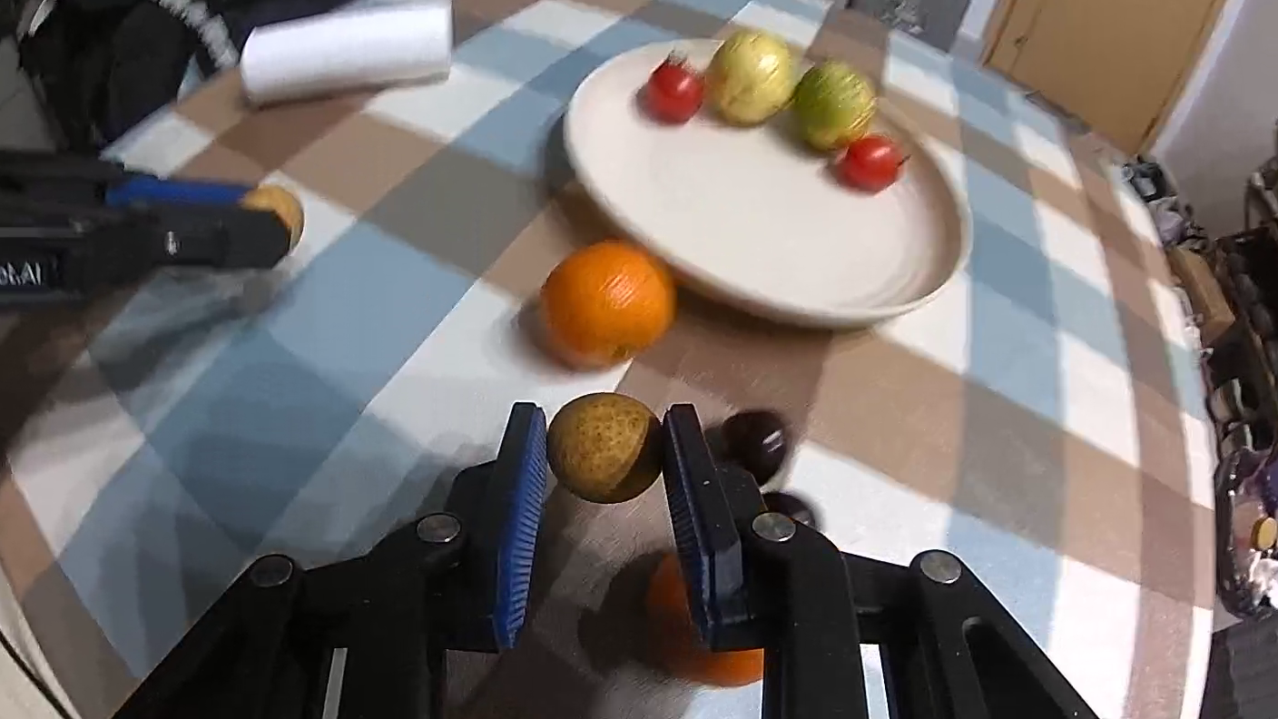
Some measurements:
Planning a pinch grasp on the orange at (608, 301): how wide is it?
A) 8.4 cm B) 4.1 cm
B) 4.1 cm
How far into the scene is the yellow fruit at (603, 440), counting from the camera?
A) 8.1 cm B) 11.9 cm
B) 11.9 cm
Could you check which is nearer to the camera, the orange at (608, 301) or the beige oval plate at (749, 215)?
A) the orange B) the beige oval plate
A) the orange
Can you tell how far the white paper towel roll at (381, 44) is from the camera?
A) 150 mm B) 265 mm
B) 265 mm
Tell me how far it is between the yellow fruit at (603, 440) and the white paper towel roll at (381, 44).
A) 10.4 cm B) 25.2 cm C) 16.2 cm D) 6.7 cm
B) 25.2 cm
